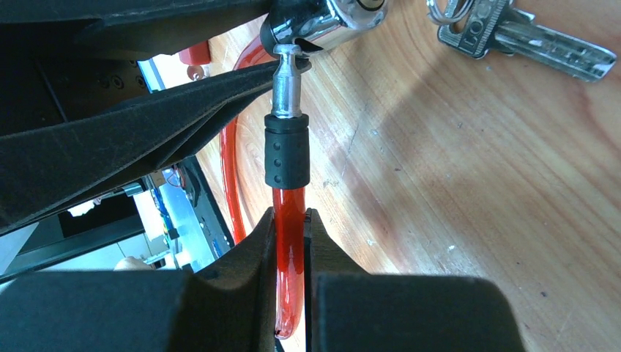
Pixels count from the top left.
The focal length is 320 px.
the black rubber sleeve near (287, 158) real width = 0.6 in.
the black rubber sleeve near (287, 158) estimated length = 1.0 in.
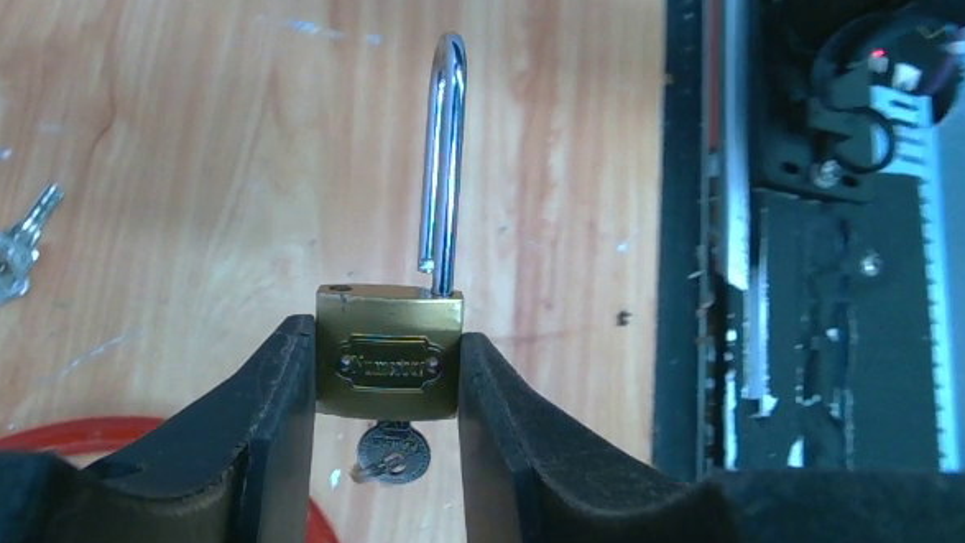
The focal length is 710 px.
the small round-headed key near (395, 453) real width = 0.6 in.
